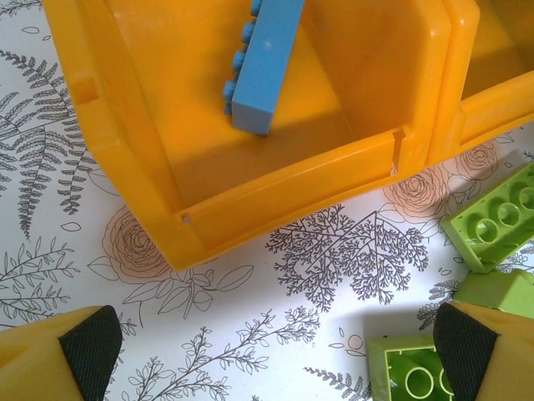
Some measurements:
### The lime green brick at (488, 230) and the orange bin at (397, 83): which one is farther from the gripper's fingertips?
The lime green brick

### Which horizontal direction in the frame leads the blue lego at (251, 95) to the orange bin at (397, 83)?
Right

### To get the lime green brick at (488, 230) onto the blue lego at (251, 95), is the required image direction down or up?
Up

